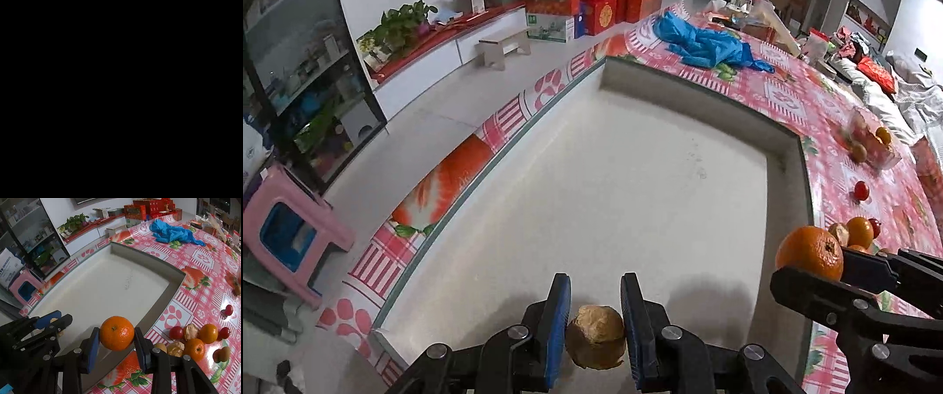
Please identify which of the orange at (117, 336) and pixel (96, 251) is nearest the camera. Answer: The orange at (117, 336).
Find the depth of pixel (159, 333). Report lengths in cm. Answer: 15.4 centimeters.
How far off is the orange at (117, 336) from pixel (96, 251) (cm)? Answer: 22.7 centimeters.
In this image, is pixel (81, 231) over 190 centimeters away from the camera? Yes or no? Answer: No.
